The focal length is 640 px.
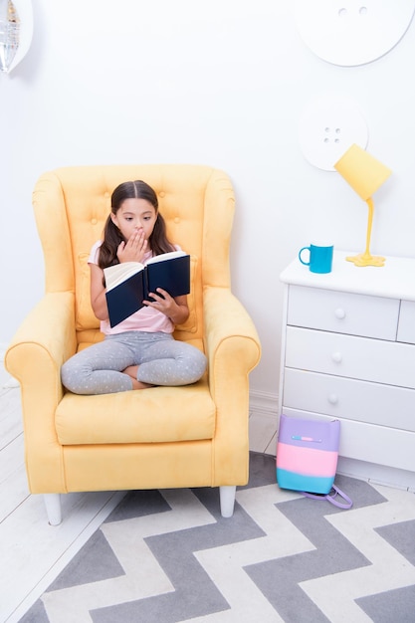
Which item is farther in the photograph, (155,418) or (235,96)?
(235,96)

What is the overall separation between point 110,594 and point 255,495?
0.57 m

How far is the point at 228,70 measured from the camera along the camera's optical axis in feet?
7.18

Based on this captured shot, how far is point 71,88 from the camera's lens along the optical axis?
2.41 metres

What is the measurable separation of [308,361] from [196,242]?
56cm

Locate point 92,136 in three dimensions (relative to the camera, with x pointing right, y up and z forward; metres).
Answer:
(-0.44, 0.67, 2.45)

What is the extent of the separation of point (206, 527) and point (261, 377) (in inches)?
30.3

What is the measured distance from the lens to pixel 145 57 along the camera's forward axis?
228cm

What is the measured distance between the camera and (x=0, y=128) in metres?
2.59

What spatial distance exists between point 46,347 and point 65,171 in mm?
741

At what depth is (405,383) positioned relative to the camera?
192 cm

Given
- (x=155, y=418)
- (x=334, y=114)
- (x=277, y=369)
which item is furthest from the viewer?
(x=277, y=369)

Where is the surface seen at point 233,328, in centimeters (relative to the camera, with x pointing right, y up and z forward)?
(7, -5, 178)

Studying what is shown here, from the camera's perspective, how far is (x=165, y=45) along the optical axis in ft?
7.35

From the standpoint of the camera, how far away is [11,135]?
258cm

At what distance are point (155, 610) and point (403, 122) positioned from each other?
1584 millimetres

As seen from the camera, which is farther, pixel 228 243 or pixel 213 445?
pixel 228 243

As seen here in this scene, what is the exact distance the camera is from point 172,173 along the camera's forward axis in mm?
2191

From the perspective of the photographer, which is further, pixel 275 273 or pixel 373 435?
pixel 275 273

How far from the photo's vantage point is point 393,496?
201 centimetres

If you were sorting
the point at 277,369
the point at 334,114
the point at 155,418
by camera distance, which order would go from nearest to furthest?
the point at 155,418, the point at 334,114, the point at 277,369

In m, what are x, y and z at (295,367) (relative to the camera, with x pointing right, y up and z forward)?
(0.28, -0.18, 2.06)

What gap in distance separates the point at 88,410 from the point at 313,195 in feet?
3.50
